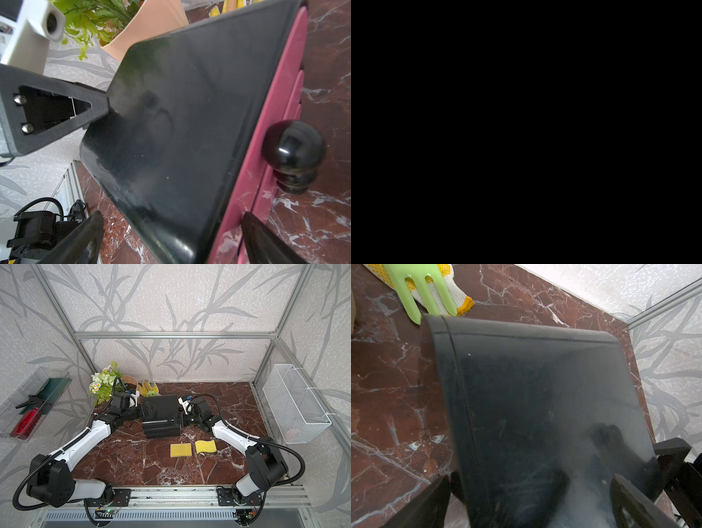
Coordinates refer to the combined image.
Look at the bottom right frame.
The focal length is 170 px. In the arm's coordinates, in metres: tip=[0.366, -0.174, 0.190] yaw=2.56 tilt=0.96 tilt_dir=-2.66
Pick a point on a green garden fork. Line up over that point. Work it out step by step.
Green garden fork: at (417, 281)
Spot straight below the gripper: (529, 483)
Error right in the image: about -0.092 m
Error up in the image: about 0.241 m
Image right, in the arm's axes = (cos(yaw), sin(yaw)) = (cos(2.56), sin(2.56)) = (-0.836, 0.549)
Image up, in the arm's axes = (-sin(yaw), cos(yaw)) = (-0.549, -0.836)
Move = error right * image right + error up * image up = -0.092 * (-0.836, 0.549) + 0.241 * (-0.549, -0.836) = (-0.055, -0.252) m
Target = tip + move = (0.366, -0.174) + (-0.055, -0.252) = (0.311, -0.426) m
Distance to move = sqrt((-0.055)^2 + (-0.252)^2) = 0.258 m
Lined up to begin with (within 0.02 m)? 0.258 >= 0.02, so no
